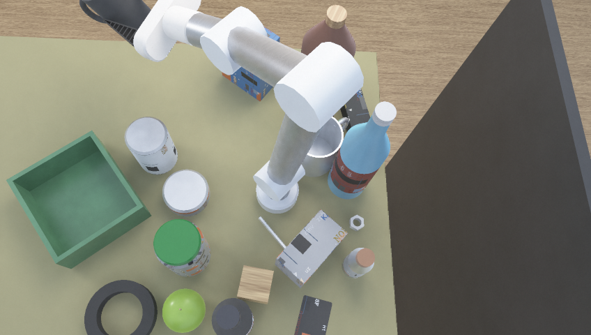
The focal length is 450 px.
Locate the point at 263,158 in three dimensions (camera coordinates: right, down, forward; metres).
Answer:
(-0.065, -0.018, 0.902)

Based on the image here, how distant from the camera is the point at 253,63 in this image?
512mm

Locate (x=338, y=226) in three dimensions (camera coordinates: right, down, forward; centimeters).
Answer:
(7.5, 10.4, 78.9)

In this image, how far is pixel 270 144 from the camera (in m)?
0.91

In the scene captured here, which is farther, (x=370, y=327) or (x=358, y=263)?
(x=370, y=327)

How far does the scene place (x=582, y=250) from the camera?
65.6cm

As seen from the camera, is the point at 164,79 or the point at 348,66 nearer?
the point at 348,66

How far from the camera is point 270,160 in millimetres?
686

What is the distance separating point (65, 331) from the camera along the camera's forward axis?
2.513 ft

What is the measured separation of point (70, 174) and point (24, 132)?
13.2 cm

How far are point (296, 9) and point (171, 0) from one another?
4.789ft

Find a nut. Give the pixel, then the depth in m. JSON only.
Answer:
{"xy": [359, 220], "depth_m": 0.866}

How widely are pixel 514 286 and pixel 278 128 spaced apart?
54.2 cm

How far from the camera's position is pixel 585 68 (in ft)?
6.62

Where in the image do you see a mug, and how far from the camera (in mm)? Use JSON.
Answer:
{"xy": [117, 11], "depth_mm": 709}

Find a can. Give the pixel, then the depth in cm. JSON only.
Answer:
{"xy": [186, 192], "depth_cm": 83.0}

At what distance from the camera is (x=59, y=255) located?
760 millimetres

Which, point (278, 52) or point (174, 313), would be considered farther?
point (174, 313)

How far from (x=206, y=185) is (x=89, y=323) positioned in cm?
30.2

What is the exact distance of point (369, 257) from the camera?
0.74 m
